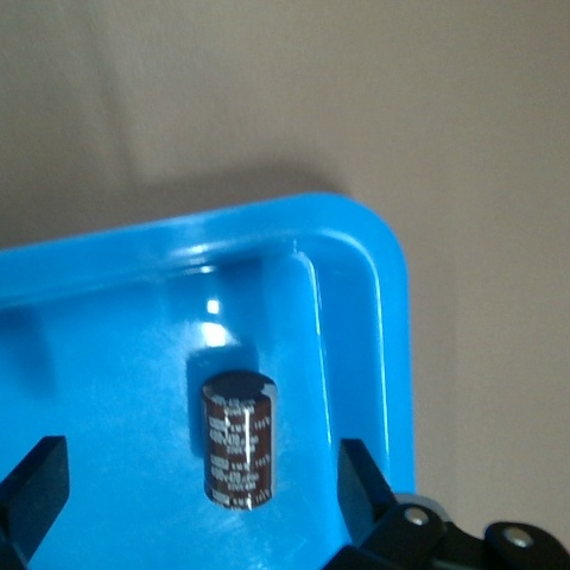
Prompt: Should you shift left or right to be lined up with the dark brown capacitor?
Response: right

